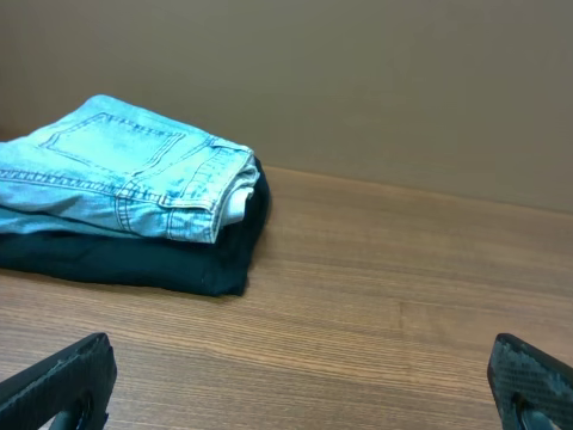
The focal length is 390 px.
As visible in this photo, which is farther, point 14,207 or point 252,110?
point 252,110

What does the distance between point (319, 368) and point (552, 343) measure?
0.225 m

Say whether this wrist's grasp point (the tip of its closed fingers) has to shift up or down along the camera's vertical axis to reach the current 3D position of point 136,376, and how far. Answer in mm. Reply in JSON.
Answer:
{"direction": "down", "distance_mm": 79}

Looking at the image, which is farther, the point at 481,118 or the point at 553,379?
the point at 481,118

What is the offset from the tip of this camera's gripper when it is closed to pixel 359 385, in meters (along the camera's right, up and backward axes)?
(0.051, -0.093, -0.191)

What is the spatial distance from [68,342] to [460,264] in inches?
15.41

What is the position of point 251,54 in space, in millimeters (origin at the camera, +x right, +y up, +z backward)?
(-48, 219, -531)

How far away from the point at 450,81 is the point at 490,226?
0.208 metres

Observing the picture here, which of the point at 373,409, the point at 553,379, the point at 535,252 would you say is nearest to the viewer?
the point at 553,379

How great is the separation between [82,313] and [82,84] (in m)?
0.404

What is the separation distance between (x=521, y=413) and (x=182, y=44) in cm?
56.6

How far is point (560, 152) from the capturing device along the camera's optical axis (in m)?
0.554

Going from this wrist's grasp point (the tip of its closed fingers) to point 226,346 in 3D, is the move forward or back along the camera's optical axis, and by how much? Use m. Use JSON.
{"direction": "forward", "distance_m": 0.209}

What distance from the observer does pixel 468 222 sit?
0.531m

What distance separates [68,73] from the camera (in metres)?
0.576

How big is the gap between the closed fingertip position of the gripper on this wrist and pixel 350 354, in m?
0.235

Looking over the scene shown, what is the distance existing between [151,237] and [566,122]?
0.571 metres

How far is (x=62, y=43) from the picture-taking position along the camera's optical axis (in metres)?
0.555

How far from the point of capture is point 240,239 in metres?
0.378

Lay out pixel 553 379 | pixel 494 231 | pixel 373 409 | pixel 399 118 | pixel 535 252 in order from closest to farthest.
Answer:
pixel 553 379 → pixel 373 409 → pixel 535 252 → pixel 494 231 → pixel 399 118

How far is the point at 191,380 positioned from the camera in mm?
275

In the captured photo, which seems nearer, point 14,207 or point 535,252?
point 14,207

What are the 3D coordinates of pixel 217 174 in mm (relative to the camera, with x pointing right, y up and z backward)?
(-68, 40, -388)

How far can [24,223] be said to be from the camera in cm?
34.4

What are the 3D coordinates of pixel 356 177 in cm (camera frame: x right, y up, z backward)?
(11.1, 6.0, -61.4)

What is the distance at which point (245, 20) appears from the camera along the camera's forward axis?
20.09 inches

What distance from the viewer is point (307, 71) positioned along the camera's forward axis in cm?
53.5
